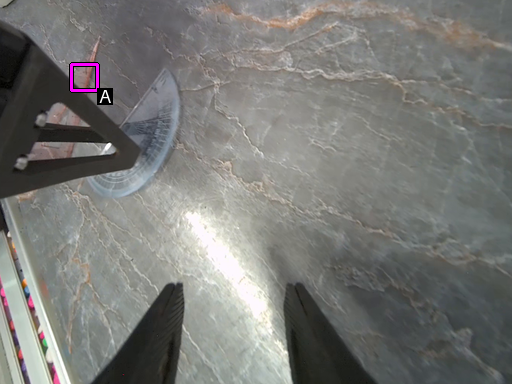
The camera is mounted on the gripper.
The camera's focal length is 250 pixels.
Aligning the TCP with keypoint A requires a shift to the left.
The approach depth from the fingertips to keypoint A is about 17.9cm.
